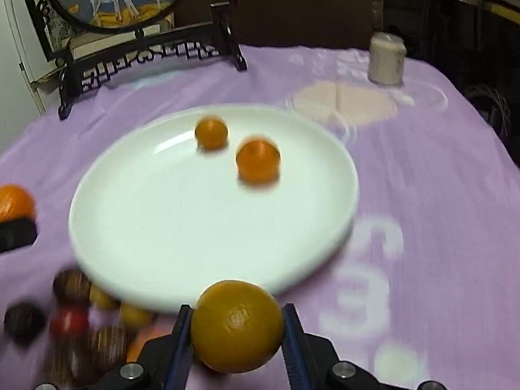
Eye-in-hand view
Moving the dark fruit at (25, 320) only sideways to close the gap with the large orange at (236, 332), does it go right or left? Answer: right
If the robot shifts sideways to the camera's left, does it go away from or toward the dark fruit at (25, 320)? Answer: toward
